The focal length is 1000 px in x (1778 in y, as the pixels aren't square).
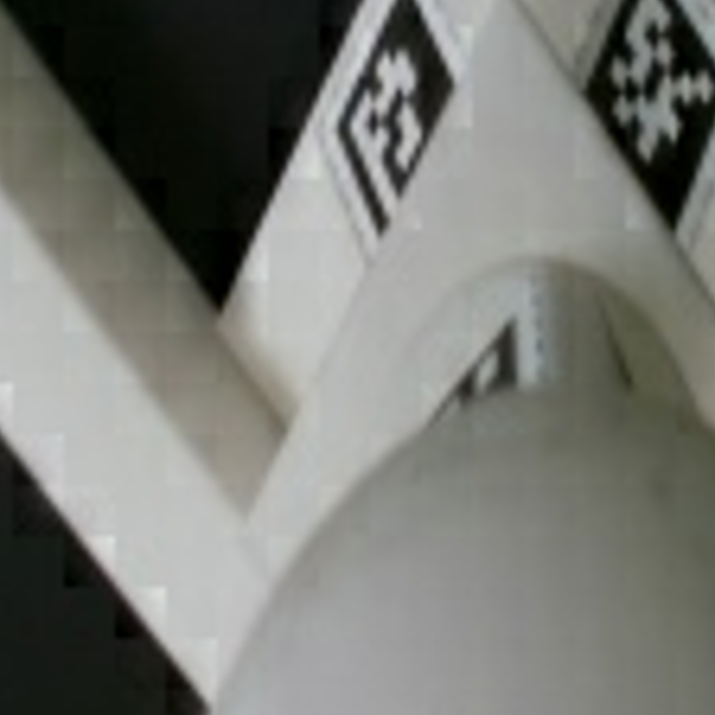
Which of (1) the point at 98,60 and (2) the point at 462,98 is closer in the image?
(2) the point at 462,98

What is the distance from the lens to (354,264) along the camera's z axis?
18.0cm

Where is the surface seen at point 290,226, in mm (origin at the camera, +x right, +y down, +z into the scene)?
(-12, -13, 186)

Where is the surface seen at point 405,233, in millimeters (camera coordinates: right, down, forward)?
(6, -9, 128)

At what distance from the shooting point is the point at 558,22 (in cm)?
15.9

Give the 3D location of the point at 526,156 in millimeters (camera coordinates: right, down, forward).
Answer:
(21, -14, 123)

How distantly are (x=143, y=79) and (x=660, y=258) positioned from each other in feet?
0.35

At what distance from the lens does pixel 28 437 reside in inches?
7.02

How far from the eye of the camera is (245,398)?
191mm

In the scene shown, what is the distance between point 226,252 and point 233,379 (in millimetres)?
15

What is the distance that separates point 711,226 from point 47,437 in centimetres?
11.3

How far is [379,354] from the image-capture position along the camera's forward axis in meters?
0.13

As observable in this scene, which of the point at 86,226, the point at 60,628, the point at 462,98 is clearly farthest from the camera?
the point at 60,628

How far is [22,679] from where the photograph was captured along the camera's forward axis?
22.6 cm

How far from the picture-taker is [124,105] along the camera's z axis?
0.644 ft

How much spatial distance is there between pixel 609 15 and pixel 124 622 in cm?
12.4

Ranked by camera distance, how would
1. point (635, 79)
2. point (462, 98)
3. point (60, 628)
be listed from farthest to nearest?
point (60, 628)
point (635, 79)
point (462, 98)

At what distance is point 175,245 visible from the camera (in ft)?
0.65

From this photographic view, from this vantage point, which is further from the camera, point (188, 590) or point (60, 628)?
point (60, 628)

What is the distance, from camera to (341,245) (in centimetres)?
18.1

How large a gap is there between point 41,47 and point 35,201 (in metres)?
0.03

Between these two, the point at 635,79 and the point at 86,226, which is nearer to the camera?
the point at 635,79
